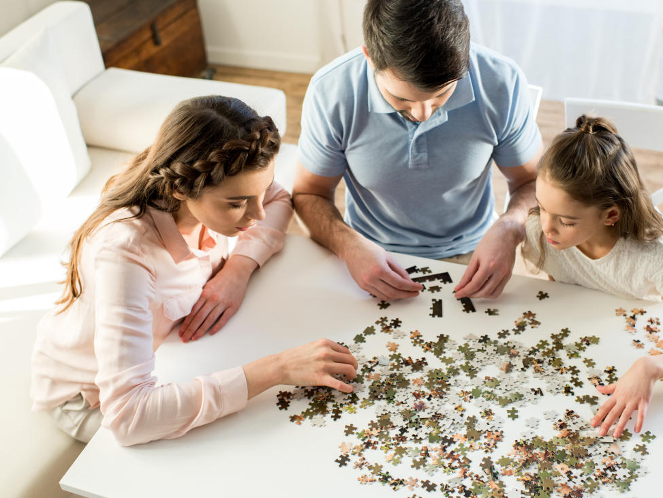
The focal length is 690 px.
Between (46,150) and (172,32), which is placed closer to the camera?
(46,150)

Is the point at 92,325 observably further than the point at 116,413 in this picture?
Yes

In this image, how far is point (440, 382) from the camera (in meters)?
1.40

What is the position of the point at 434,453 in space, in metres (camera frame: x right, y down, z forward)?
(0.19, 0.38, 1.27)

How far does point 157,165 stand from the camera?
1.44 meters

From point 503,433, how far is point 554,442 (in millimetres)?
93

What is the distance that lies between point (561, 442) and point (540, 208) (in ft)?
2.00

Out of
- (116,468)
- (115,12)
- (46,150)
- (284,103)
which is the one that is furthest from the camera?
(115,12)

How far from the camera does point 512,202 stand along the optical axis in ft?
6.12

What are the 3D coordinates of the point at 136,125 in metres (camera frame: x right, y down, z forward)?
(-0.76, -0.48, 2.76)

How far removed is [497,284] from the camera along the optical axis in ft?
5.07

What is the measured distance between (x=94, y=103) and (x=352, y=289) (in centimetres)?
170

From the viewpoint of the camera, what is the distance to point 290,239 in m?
1.81

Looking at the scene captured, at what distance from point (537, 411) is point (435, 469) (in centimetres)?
24

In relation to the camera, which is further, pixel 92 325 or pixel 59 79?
pixel 59 79

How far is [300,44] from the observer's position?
14.0 ft

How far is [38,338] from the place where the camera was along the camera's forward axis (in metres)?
1.75

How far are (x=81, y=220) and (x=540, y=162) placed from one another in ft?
5.51

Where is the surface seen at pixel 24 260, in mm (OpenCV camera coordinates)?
(-1019, 39, 2359)

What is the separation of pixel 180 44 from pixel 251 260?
2787mm

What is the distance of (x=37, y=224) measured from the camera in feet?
8.18

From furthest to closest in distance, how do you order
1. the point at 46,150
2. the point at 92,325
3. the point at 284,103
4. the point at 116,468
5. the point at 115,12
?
the point at 115,12
the point at 284,103
the point at 46,150
the point at 92,325
the point at 116,468

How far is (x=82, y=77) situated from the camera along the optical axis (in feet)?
9.57
